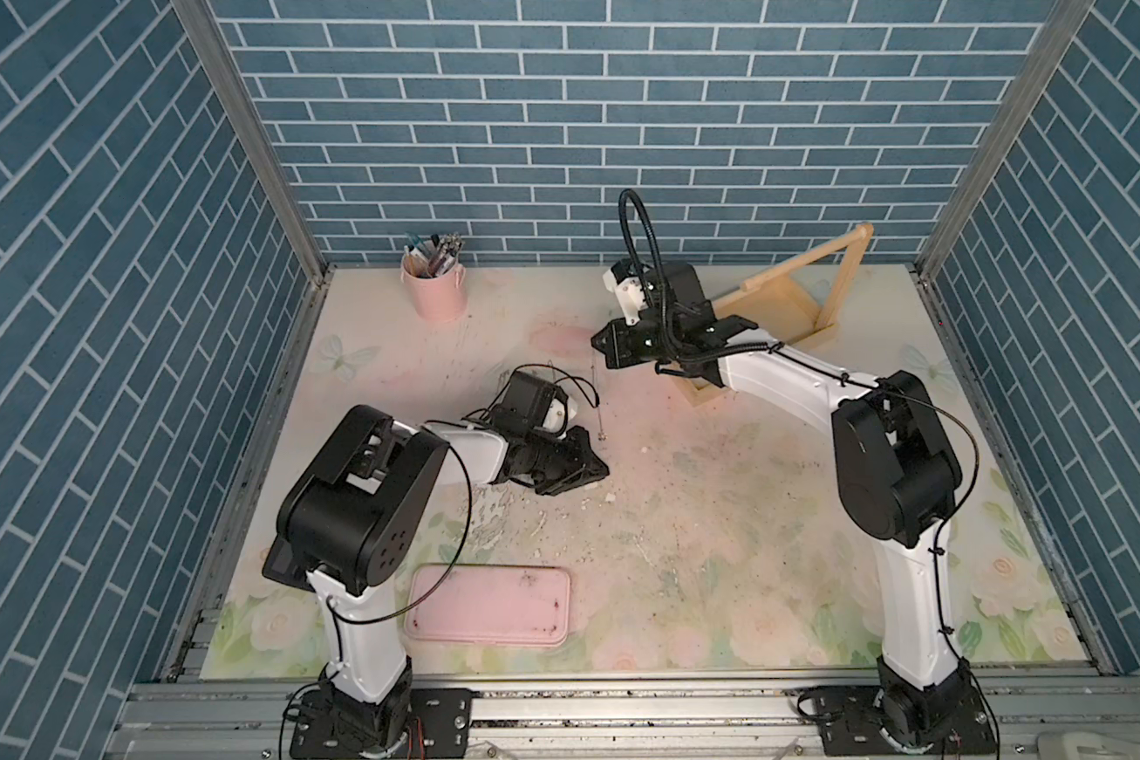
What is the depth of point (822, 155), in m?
1.082
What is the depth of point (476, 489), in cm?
94.6
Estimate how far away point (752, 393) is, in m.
0.698
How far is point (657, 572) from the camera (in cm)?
87.1
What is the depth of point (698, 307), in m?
0.785
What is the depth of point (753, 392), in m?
0.697
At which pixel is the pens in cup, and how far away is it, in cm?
(438, 254), 102.0 cm
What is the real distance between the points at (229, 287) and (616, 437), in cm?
63.6
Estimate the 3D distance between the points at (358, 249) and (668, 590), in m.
0.840
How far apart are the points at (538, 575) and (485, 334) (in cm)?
44.6
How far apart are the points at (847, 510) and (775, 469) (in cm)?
37.5
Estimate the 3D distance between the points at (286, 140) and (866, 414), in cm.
97.6
